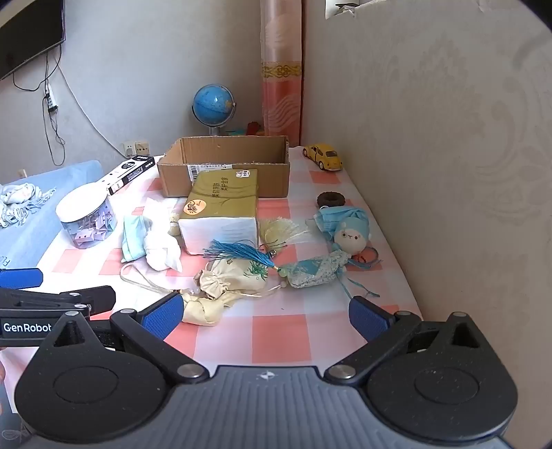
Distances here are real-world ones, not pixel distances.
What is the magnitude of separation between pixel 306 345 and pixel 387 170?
27.8cm

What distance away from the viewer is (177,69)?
1.092m

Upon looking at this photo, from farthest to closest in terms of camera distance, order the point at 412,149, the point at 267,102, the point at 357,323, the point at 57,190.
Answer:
the point at 267,102
the point at 57,190
the point at 412,149
the point at 357,323

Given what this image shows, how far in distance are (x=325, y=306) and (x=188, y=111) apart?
1.347 meters

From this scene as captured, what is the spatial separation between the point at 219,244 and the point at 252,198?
74mm

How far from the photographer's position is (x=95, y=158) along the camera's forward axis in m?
1.339

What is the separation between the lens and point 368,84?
368mm

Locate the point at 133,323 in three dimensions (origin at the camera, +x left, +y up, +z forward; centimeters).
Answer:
(4.5, -2.9, 7.5)

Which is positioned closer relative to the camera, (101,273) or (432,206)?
(432,206)

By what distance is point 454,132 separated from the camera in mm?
193

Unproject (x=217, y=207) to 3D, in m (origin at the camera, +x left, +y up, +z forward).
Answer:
(0.062, 0.036, 0.311)

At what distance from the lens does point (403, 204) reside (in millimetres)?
313

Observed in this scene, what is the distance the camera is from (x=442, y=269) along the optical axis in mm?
232

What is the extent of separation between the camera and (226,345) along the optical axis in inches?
9.17

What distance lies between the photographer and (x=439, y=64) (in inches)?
7.24

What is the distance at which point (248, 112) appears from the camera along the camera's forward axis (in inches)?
50.94

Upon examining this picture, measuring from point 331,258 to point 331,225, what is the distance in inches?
2.63

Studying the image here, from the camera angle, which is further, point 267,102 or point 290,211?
point 267,102

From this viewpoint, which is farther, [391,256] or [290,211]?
[290,211]

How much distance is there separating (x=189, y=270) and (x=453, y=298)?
0.308 meters

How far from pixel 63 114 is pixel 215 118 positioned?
1.058 m

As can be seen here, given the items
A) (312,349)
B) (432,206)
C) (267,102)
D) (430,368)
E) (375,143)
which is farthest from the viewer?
(267,102)

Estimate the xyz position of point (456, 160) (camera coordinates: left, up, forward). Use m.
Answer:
(-0.190, 0.077, 0.198)
